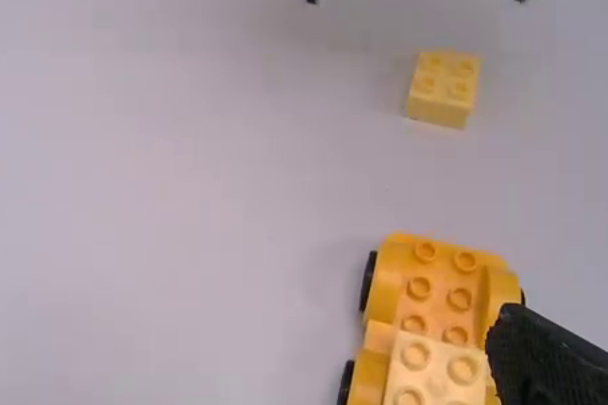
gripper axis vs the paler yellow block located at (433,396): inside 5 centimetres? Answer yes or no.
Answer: No.
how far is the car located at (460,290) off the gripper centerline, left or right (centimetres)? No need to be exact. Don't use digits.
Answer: Nine centimetres to the right.
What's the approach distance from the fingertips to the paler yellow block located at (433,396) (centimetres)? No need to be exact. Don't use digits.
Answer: Five centimetres.
